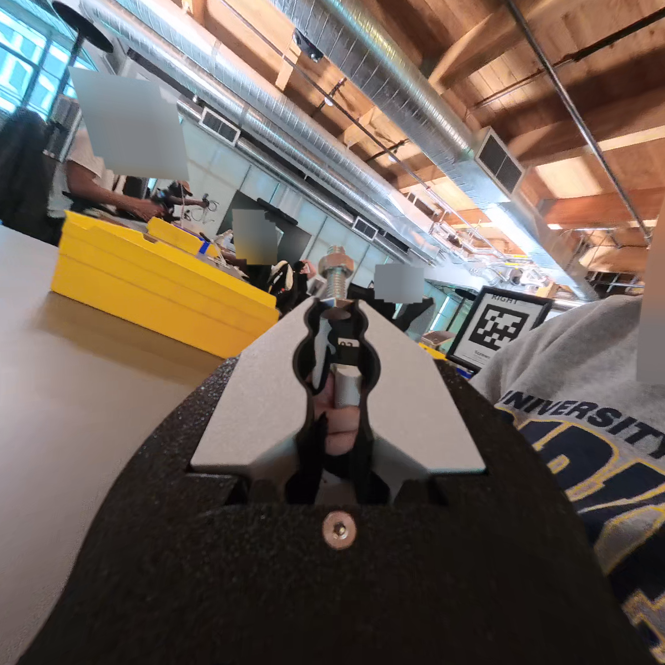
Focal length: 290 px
Question: Does the gap between the lens and the surface at (x=597, y=372) exceed 20 centimeters? Return JSON.
Answer: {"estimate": true}

Question: Does the gap between the lens and the hex nut at (x=335, y=263) exceed 30 centimeters? Return JSON.
Answer: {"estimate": false}

Question: Does the gap between the lens and the surface at (x=348, y=173) exceed 400 centimeters? Return JSON.
Answer: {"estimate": true}

Question: Does the gap between the lens and the yellow bin at (x=157, y=284) exceed 64 centimeters? Return JSON.
Answer: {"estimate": false}

Question: Does the gap between the lens and the table at (x=68, y=414) exceed 9.3 centimeters? Return JSON.
Answer: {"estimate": true}

Question: Does the gap between the lens and the surface at (x=25, y=268) exceed 100 centimeters? Return JSON.
Answer: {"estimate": false}

